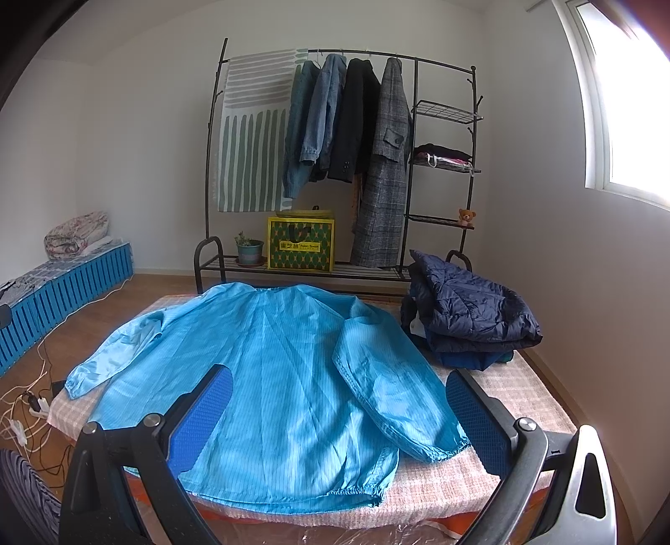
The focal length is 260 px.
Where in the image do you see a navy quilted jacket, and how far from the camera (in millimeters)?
(469, 310), 498 millimeters

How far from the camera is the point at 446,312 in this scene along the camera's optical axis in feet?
1.608

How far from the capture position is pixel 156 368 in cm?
45.8

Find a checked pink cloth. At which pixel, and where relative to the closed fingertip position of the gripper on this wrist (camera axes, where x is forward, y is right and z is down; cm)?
[524,394], offset (31.6, 43.0, 19.5)

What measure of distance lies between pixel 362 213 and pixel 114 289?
75.23 inches

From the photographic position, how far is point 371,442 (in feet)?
1.140

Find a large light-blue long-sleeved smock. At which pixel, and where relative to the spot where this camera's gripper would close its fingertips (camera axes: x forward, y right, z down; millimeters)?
(272, 386), offset (326, -118, 137)

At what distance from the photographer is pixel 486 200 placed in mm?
1598

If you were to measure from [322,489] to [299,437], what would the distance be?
0.097 meters

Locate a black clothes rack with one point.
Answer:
(410,188)

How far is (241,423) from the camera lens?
367 millimetres

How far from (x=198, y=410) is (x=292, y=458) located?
0.302m

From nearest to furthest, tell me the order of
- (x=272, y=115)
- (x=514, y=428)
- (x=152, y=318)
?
(x=514, y=428) < (x=152, y=318) < (x=272, y=115)

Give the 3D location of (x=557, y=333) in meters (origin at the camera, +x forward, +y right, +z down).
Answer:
(0.913, 1.081, 0.198)

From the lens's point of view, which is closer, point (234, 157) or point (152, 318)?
point (152, 318)

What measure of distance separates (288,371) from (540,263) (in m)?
1.373

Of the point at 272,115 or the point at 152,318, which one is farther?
the point at 272,115

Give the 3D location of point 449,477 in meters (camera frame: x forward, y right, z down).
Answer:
(0.291, 0.172, 0.277)

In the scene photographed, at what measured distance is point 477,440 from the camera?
77mm

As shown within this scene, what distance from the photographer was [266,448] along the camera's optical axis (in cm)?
32.9

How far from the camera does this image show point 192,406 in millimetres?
80
